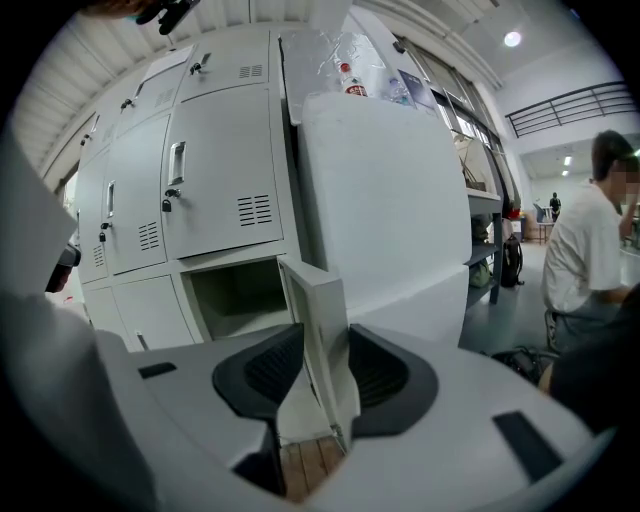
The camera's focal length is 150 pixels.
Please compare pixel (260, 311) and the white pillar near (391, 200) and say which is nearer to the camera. the white pillar near (391, 200)
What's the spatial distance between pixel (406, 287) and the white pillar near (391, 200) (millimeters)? about 214 millimeters
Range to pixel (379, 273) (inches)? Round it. about 13 inches
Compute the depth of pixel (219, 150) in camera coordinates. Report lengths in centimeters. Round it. about 26 centimeters
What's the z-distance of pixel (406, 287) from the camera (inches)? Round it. about 14 inches
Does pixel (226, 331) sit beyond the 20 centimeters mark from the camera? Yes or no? yes
